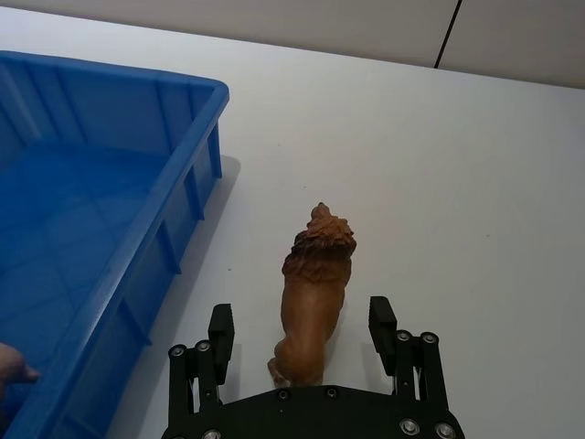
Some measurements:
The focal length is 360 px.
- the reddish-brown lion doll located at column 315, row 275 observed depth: 17 centimeters
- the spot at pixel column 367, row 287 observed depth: 23 centimeters
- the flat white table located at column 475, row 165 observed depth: 32 centimeters
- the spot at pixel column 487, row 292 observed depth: 23 centimeters
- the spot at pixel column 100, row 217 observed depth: 25 centimeters
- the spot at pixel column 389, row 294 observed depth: 23 centimeters
